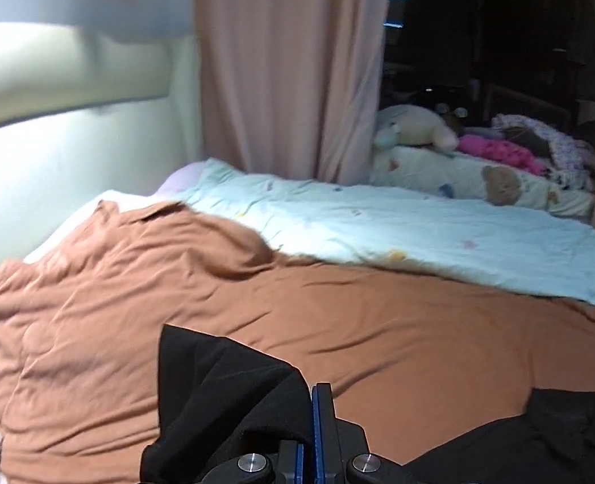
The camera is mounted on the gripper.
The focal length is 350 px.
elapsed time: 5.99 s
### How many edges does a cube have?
A cube has 12 edges.

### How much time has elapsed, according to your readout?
The elapsed time is 5.99 s.

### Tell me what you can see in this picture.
A bed with a rumpled brown cover and a light blue quilt stands beside a pinkish curtain, with black cloth near my gripper in front and a pile of soft things in the dim background.

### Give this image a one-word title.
Bedroom

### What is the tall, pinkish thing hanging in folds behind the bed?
A curtain

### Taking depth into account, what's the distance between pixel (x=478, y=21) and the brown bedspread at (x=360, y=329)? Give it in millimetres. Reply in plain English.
Around 2011 mm, point to point.

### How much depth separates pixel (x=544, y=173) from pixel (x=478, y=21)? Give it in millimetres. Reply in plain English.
Roughly 262 mm.

